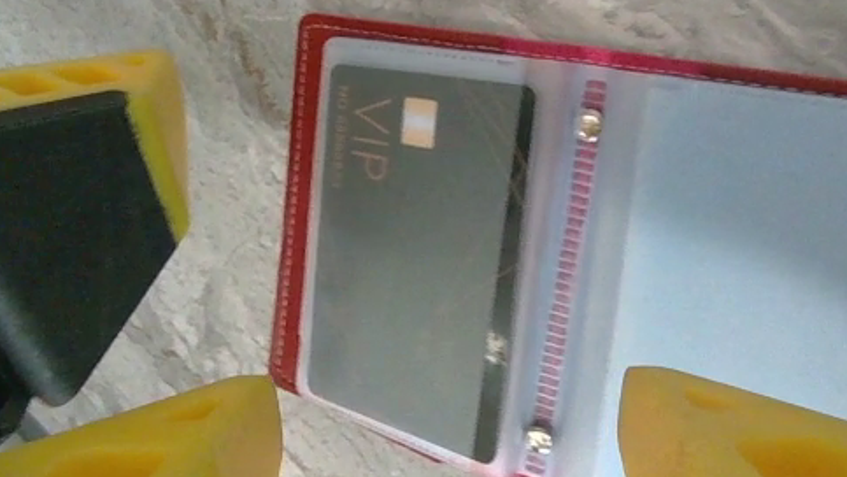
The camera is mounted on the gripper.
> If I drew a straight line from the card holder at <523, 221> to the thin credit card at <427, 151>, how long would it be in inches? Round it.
1
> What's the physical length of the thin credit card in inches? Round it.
3
